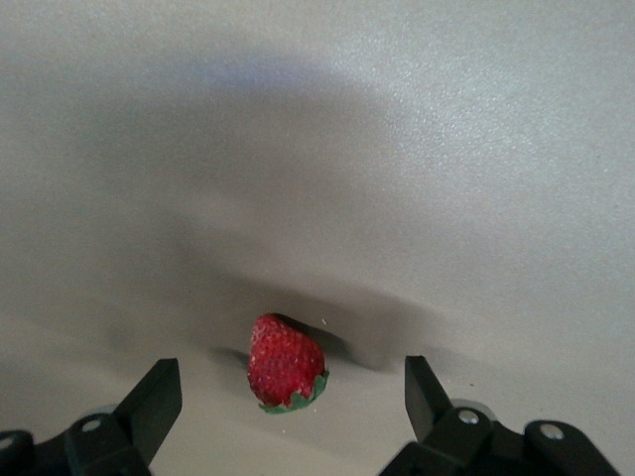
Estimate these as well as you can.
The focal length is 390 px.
Check whether the width of the red strawberry at (286, 373) is under 0.01 metres. -> No
Say the depth of the red strawberry at (286, 373). Measure in m. Reply in plain English. -> The depth of the red strawberry at (286, 373) is 0.134 metres.
